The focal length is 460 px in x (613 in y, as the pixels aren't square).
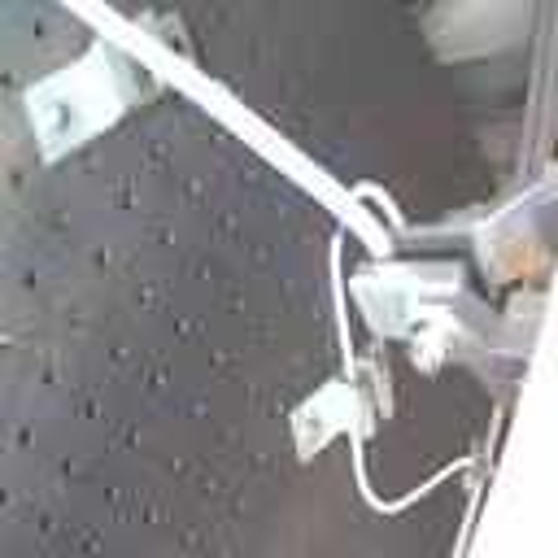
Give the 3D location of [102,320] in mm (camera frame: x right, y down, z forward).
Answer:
(-84, 16, 212)

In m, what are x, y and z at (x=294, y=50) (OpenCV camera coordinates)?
(0.012, -0.108, 0.276)

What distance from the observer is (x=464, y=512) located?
42.0 centimetres

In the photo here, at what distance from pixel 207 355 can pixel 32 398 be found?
0.094 m

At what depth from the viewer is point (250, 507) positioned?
266mm

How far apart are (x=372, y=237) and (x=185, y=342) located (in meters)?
0.133

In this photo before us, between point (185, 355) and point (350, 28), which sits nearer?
point (185, 355)

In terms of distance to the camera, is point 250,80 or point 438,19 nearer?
point 250,80

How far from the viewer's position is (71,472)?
0.204m

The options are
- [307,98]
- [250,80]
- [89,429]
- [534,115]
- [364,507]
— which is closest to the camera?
[89,429]

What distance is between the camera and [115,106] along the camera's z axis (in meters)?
0.196

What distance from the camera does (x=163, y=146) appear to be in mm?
228

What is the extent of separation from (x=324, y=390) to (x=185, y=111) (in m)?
0.157

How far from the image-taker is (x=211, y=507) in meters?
0.251

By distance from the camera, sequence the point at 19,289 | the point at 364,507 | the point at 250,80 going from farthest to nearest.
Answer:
1. the point at 364,507
2. the point at 250,80
3. the point at 19,289

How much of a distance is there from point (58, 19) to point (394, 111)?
24.1 cm

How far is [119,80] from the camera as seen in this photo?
0.186 metres

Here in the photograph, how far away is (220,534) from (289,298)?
0.115m

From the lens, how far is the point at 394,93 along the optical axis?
1.100 feet

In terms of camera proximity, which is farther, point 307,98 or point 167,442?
point 307,98

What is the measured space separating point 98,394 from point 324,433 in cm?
15.1

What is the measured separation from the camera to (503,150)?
134.8 centimetres

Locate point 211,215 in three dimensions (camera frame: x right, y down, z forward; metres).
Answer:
(-0.035, -0.025, 0.246)
